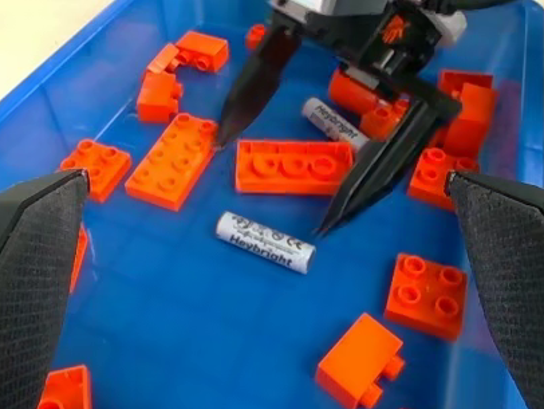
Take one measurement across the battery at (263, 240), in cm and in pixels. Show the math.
Real span: about 4.5 cm
Endpoints: (219, 222), (310, 260)
Span in the image = sqrt((310 - 219)^2 + (260 - 222)^2) = 99 px
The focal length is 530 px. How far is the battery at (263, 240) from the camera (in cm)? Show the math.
Distance from the camera = focal length * real span / span in the image = 530 * 4.5 / 99 = 24.1 cm
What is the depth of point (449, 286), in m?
0.216
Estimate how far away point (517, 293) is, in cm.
8.0
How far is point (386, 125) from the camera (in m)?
0.279
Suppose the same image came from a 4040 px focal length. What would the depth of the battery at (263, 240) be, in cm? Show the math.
Distance from the camera = focal length * real span / span in the image = 4040 * 4.5 / 99 = 183.6 cm
